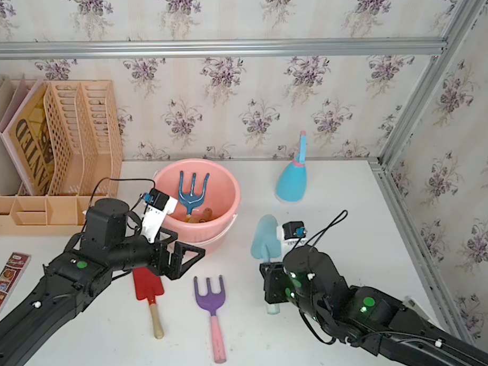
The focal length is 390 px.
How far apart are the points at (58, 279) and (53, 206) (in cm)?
52.4
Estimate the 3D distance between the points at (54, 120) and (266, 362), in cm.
82.2
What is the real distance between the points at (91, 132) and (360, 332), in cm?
90.8
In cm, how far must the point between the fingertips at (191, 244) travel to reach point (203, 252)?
5.1
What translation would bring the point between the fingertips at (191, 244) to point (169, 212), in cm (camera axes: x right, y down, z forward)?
-3.9, -6.7, -6.6
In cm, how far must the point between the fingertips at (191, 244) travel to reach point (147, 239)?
10.8
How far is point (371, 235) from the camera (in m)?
1.06
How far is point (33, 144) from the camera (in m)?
0.98
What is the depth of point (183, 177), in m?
1.00
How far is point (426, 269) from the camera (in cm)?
101.7
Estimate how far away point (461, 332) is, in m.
0.94
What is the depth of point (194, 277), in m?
0.97
